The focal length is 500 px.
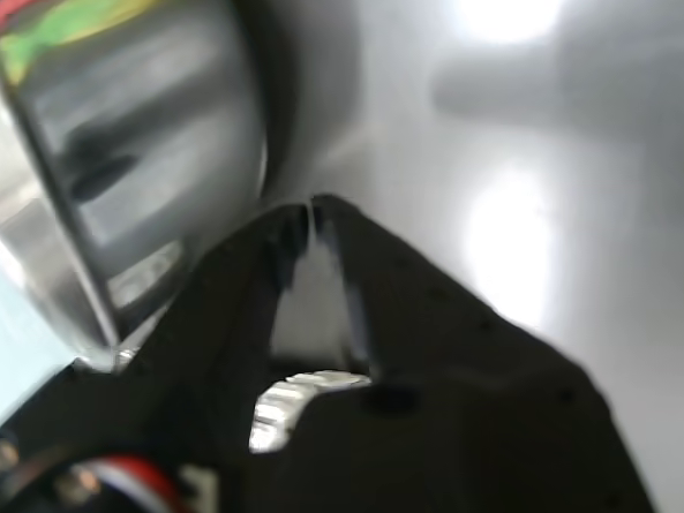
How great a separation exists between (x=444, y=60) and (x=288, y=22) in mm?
60

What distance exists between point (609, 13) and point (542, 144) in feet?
0.163

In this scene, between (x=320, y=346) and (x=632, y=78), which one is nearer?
(x=632, y=78)

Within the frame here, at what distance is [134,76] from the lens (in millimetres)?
127

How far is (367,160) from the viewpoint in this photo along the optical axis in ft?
0.601

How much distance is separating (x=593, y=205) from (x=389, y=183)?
0.076 m

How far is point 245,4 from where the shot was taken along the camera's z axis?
0.165 metres

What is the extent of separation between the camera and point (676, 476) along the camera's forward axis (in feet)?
0.568

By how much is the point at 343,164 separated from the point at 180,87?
73 mm

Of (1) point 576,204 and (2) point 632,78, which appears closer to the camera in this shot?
(2) point 632,78

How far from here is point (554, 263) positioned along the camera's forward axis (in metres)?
0.161

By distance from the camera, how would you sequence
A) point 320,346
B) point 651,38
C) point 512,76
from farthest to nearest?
point 320,346 → point 512,76 → point 651,38

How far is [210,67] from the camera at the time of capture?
0.149 m

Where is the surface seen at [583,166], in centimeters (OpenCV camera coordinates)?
(7.3, -2.7, 13.5)

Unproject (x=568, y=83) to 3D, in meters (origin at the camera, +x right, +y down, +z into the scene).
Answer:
(0.064, -0.049, 0.122)

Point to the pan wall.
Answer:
(143, 151)

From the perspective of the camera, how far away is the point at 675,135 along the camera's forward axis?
11.0 centimetres

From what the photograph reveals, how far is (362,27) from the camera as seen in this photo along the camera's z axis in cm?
14.9
